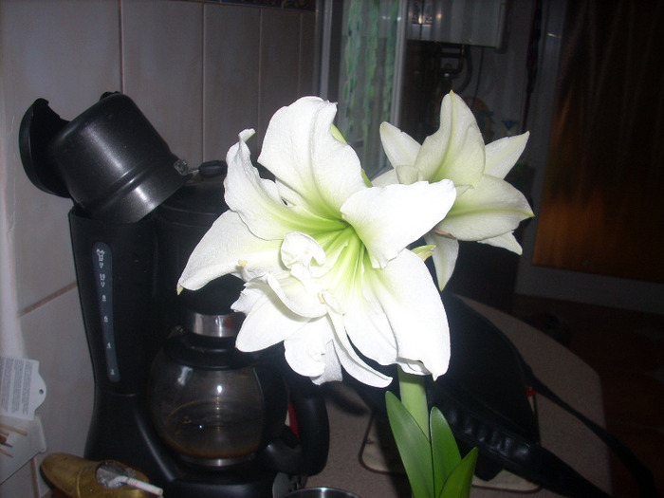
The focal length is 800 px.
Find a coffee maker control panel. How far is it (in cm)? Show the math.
Location: (105, 304)
Opposite edges: (100, 242), (113, 381)
Size in the image = √((113 - 100)² + (381 - 242)²) = 140 px
Real size ≈ 12.7 cm
Distance from the camera = focal length · real size / size in the image = 800 · 12.7 / 140 = 72.6 cm
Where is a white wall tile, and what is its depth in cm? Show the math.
Location: (63, 372)
Opposite edges: (44, 489), (55, 300)
Size in the image = √((55 - 44)² + (489 - 300)²) = 189 px
Real size ≈ 19.0 cm
Distance from the camera = focal length · real size / size in the image = 800 · 19.0 / 189 = 80.4 cm
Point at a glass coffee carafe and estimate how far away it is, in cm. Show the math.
Location: (214, 394)
Opposite edges: (184, 325), (245, 460)
Size in the image = √((245 - 184)² + (460 - 325)²) = 148 px
Real size ≈ 14.8 cm
Distance from the camera = focal length · real size / size in the image = 800 · 14.8 / 148 = 80.0 cm
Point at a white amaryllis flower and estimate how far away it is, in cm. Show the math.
Location: (327, 253)
Opposite edges: (242, 134), (415, 373)
Size in the image = √((415 - 242)² + (373 - 134)²) = 295 px
Real size ≈ 19.4 cm
Distance from the camera = focal length · real size / size in the image = 800 · 19.4 / 295 = 52.6 cm
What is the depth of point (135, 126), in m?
0.689
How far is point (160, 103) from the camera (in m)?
0.900
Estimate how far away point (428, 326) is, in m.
0.504
